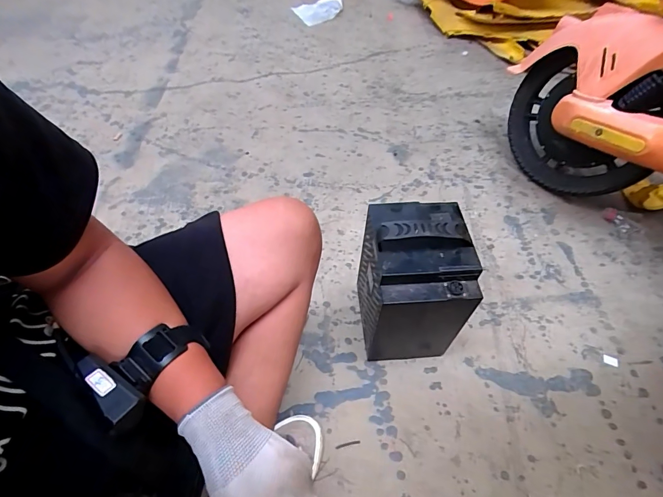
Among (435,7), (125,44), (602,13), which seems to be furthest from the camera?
(435,7)

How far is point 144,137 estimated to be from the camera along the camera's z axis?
3.661 feet

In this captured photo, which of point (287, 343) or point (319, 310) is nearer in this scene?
point (287, 343)

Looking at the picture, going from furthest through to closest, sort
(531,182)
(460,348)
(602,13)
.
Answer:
1. (531,182)
2. (602,13)
3. (460,348)

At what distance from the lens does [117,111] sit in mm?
1165

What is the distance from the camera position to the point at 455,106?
4.215 ft

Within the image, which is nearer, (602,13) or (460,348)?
(460,348)

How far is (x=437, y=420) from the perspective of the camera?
0.69 m

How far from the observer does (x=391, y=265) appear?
22.36 inches

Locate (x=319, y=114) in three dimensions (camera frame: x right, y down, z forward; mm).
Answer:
(-37, -429, 1205)

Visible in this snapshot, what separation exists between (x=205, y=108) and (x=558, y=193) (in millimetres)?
1088

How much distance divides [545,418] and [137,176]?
110.5 cm

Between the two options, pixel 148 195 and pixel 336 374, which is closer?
pixel 336 374

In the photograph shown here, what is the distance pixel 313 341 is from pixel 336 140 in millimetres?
640

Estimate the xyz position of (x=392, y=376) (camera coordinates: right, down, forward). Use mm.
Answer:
(118, 250, 736)

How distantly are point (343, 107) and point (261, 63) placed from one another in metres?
0.39

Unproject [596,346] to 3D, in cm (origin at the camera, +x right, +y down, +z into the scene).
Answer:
(55.1, 20.3, 78.2)

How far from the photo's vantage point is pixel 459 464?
0.65 m

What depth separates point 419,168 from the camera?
3.545 ft

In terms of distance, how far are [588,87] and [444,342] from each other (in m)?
0.66

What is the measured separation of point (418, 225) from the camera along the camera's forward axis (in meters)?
0.56

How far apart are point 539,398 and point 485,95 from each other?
1036mm

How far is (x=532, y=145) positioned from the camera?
1068 mm
